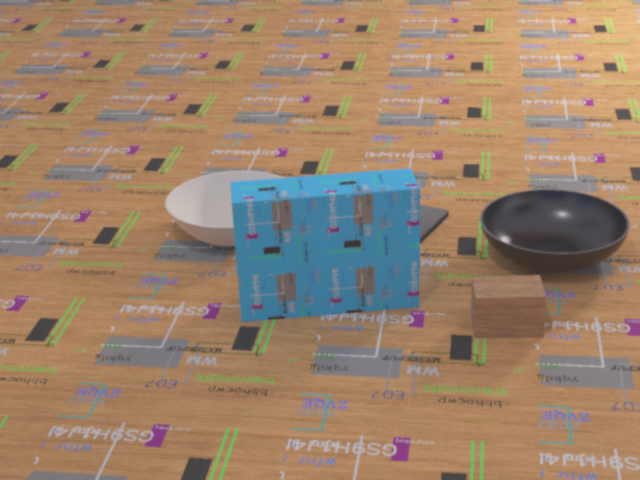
Query: Which would the camera see as farther away: the box at pixel (x=327, y=244) or the point at (x=425, y=207)?
Result: the point at (x=425, y=207)
Query: Distance of the box at pixel (x=327, y=244) relative to the block at pixel (x=508, y=306)? A rough figure will do.
Result: 22 centimeters
Query: Estimate, in the real 3D scene, the distance from the point at (x=587, y=343) to the bowl at pixel (x=554, y=229). A rough figure will do.
Result: 28 centimeters
Query: Can you tell how far the bowl at pixel (x=554, y=229) is from the camera? A rough figure will do.
Result: 153 centimeters
Query: Give me the range from the camera to the block at pixel (x=508, y=306). A rough figure will do.
Result: 129 centimeters
Query: Please tell me the depth of the point at (x=65, y=96) as seen from the camera. A rough figure will do.
Result: 213 centimeters
